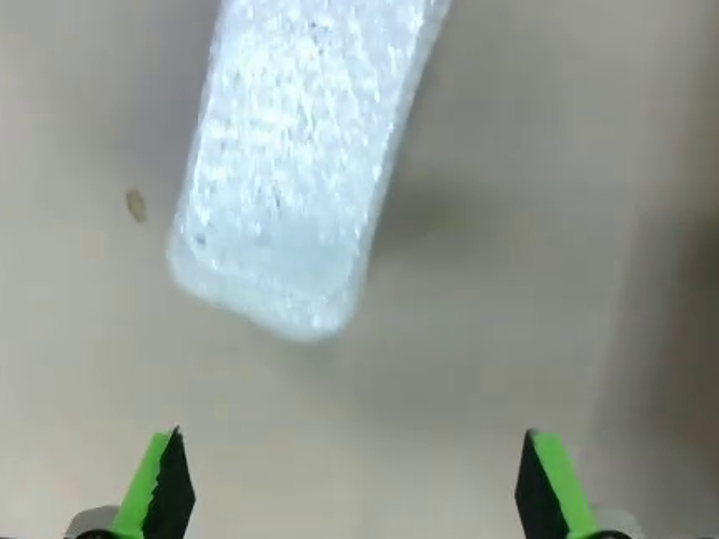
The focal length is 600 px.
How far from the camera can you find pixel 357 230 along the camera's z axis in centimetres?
23.0

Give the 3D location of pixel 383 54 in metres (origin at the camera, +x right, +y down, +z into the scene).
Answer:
(0.009, -0.077, 0.207)

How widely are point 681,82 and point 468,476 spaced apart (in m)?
0.241

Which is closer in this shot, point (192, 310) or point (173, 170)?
point (173, 170)

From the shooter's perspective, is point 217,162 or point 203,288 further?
point 203,288

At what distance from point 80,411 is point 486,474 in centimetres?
24.8

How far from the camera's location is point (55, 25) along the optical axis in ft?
0.841

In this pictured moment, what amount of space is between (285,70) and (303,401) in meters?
0.182

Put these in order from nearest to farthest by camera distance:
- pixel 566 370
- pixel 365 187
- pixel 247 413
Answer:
pixel 365 187 → pixel 566 370 → pixel 247 413

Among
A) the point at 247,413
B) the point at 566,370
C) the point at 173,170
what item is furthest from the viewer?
the point at 247,413

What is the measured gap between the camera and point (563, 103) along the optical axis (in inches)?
10.14

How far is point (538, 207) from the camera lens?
0.275 metres

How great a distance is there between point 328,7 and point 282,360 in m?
0.182

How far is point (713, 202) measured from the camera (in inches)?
10.51

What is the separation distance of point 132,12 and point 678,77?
0.849ft

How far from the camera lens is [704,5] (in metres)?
0.234

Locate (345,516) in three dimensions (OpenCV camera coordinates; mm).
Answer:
(-7, 152, 351)

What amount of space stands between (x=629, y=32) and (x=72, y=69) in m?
0.266

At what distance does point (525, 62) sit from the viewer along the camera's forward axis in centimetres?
25.2

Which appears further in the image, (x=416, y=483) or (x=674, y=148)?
(x=416, y=483)

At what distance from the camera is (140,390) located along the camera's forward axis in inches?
12.94

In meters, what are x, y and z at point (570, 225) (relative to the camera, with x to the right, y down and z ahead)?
(0.101, -0.021, 0.277)

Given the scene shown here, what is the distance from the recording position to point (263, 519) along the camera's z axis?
1.175 ft
